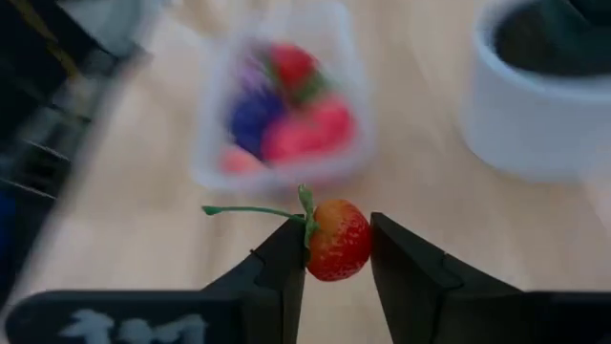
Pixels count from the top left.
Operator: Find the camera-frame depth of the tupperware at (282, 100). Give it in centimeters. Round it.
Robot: 22 centimeters
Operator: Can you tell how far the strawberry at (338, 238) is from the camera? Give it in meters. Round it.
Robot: 0.09 meters
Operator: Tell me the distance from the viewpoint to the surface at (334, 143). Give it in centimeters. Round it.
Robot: 19 centimeters
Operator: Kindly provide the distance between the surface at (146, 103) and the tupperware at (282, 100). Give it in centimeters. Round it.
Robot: 18 centimeters
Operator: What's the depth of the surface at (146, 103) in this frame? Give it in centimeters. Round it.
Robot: 33 centimeters
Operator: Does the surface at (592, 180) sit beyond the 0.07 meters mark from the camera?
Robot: Yes
